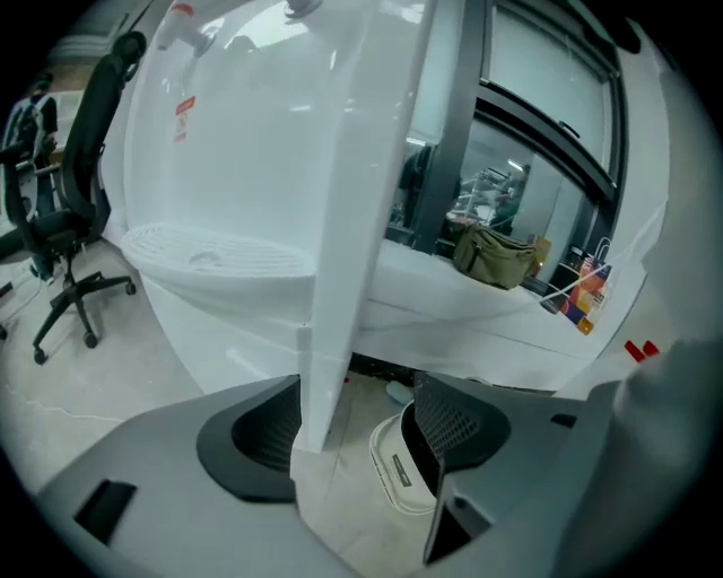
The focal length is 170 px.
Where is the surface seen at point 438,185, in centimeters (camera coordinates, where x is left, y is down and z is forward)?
(-25.2, -33.3, 46.6)

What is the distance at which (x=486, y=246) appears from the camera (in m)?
0.395

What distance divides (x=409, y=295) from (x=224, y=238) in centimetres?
36.7

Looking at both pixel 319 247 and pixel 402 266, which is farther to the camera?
pixel 402 266

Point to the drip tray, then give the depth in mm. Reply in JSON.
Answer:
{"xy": [216, 254], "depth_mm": 84}

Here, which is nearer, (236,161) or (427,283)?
(236,161)

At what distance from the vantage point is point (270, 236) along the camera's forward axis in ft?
0.330

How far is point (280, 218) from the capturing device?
9.5 cm

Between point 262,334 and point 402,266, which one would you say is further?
point 402,266

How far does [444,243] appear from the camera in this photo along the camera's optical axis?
0.574 meters

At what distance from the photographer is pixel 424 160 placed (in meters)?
0.510

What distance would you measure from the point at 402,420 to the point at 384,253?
0.379 m

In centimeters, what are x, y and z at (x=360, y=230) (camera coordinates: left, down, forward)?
(0.0, -2.5, 7.0)

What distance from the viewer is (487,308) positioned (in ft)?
1.242

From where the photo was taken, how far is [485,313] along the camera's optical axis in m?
0.383

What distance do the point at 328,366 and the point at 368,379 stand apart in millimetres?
476

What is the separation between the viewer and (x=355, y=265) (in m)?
0.077

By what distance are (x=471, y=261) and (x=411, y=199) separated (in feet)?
1.066
